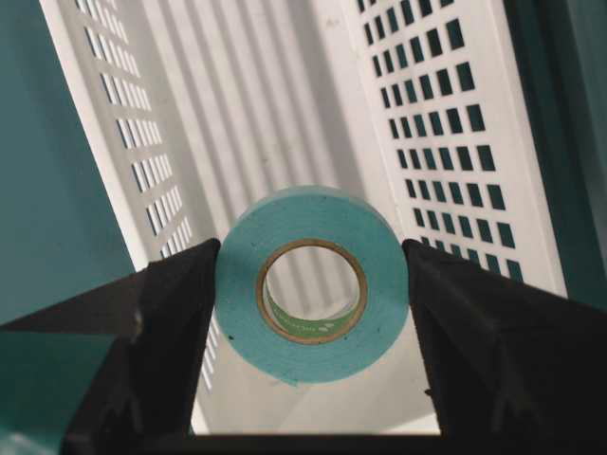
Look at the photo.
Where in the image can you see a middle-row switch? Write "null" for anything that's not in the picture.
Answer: null
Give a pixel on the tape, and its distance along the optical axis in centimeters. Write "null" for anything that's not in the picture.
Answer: (311, 283), 34 cm
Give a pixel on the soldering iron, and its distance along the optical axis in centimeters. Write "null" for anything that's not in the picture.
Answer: null
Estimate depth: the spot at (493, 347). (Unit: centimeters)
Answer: 10
